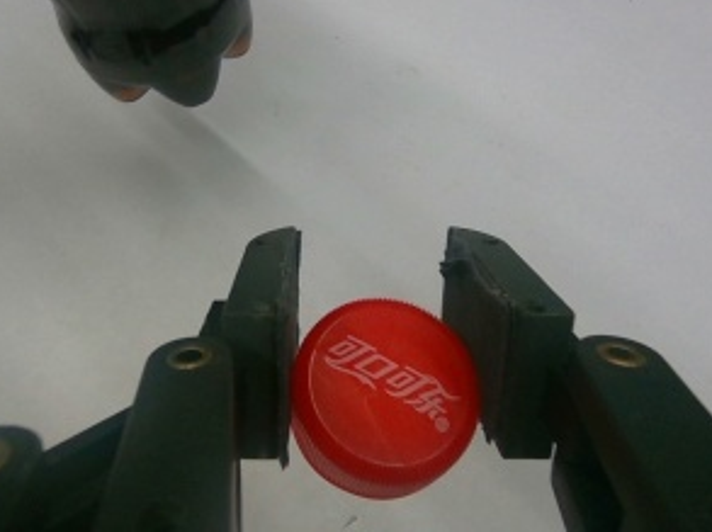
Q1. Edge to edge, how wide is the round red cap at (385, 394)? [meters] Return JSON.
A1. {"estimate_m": 0.025}

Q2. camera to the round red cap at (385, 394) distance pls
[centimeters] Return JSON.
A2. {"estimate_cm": 6.9}

